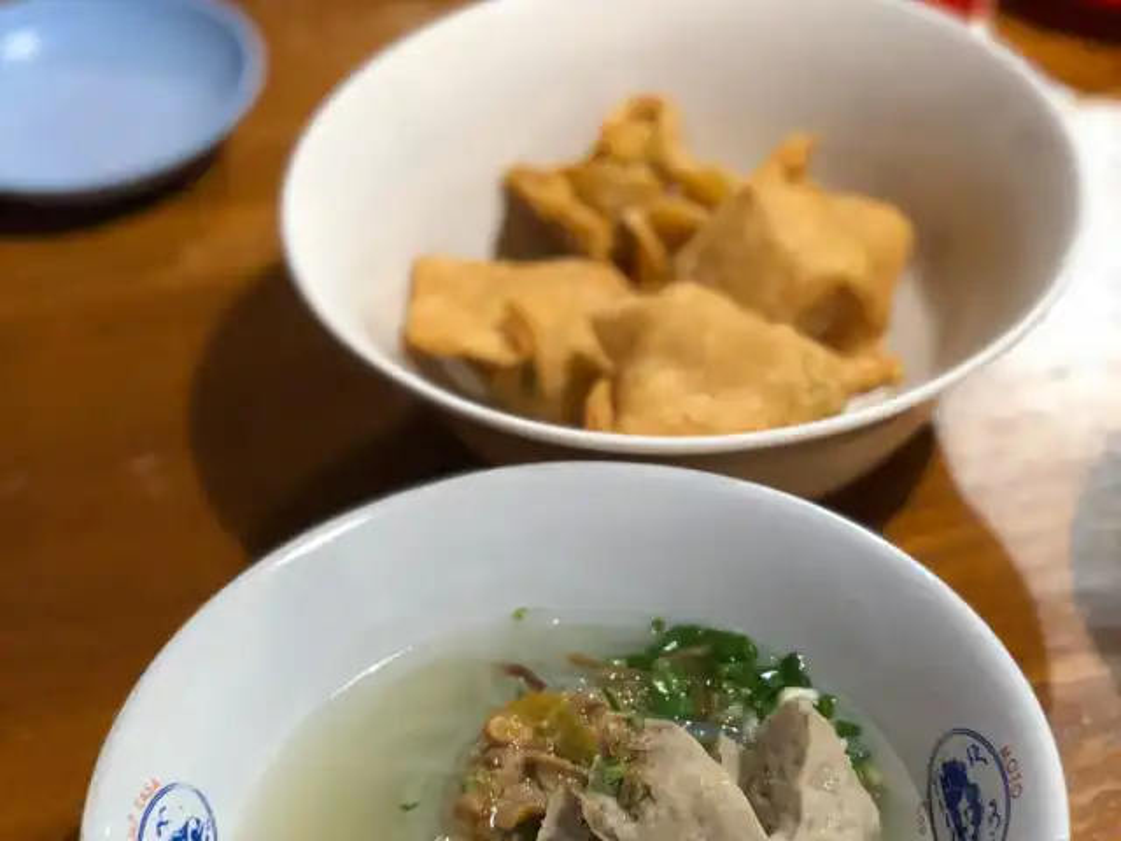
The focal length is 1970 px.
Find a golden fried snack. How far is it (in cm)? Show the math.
Pixel: (712, 370)
Endpoints: (606, 356), (873, 381)
Apparent size = √((873 - 606)² + (381 - 356)²) = 268 px
Real size ≈ 5.5 cm
Depth = focal length · real size / apparent size = 1970 · 5.5 / 268 = 40.4 cm
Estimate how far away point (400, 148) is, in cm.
46.6
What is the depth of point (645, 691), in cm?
36.4
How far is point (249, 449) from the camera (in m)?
0.449
